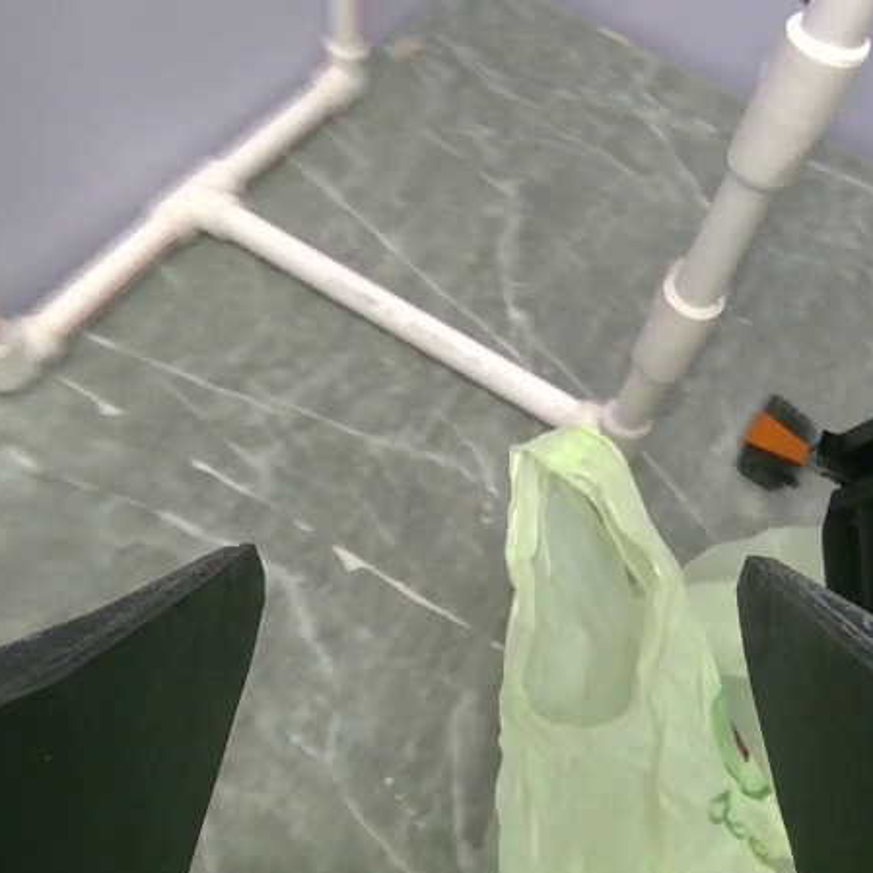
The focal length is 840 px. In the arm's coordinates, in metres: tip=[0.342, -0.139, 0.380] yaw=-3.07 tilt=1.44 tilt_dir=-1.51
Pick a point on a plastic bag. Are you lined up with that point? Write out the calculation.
Plastic bag: at (634, 796)
Spot straight below the gripper: (455, 853)
Error right in the image ≈ 0.061 m
Error up in the image ≈ -0.003 m
Image right, in the arm's axes = (cos(yaw), sin(yaw)) = (cos(-3.07), sin(-3.07)) = (-0.997, -0.072)
Image up, in the arm's axes = (-sin(yaw), cos(yaw)) = (0.072, -0.997)
Move = error right * image right + error up * image up = 0.061 * (-0.997, -0.072) + (-0.003) * (0.072, -0.997) = (-0.061, -0.001) m
Goal = tip + move = (0.342, -0.139) + (-0.061, -0.001) = (0.281, -0.140) m
Distance to move = sqrt((-0.061)^2 + (-0.001)^2) = 0.061 m
Lined up (within 0.02 m)? 0.061 >= 0.02, so no
